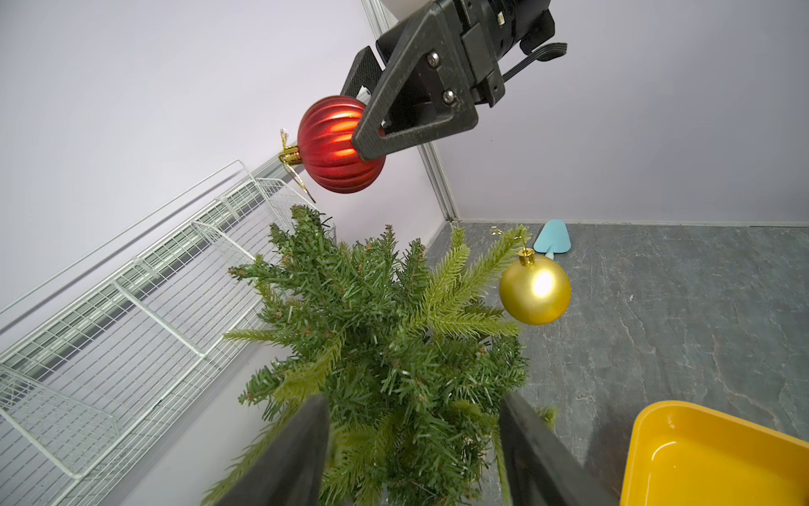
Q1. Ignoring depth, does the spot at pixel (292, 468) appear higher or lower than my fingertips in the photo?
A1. lower

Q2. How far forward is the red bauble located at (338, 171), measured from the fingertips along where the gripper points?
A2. 107 mm

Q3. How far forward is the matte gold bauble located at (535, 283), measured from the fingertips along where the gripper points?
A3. 135 mm

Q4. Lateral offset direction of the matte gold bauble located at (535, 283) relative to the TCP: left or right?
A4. right

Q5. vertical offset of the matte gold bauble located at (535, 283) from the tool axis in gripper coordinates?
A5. 41 mm down

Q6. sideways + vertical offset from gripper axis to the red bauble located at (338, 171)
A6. 41 mm left, then 51 mm up

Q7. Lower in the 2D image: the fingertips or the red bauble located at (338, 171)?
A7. the fingertips

